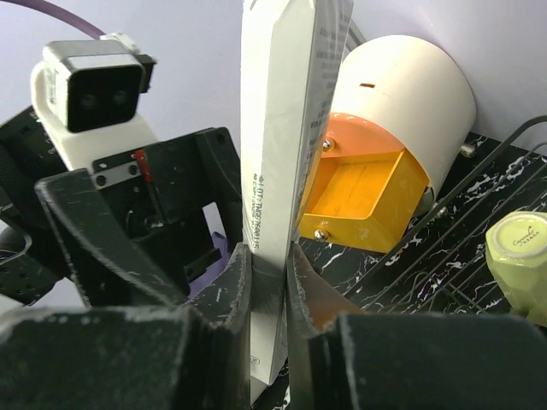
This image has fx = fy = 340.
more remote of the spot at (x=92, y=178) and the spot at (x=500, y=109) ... spot at (x=500, y=109)
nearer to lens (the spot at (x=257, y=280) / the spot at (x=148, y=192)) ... spot at (x=257, y=280)
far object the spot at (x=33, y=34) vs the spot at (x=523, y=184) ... spot at (x=33, y=34)
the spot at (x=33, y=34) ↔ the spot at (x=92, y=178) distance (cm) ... 49.2
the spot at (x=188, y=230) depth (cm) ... 22.4
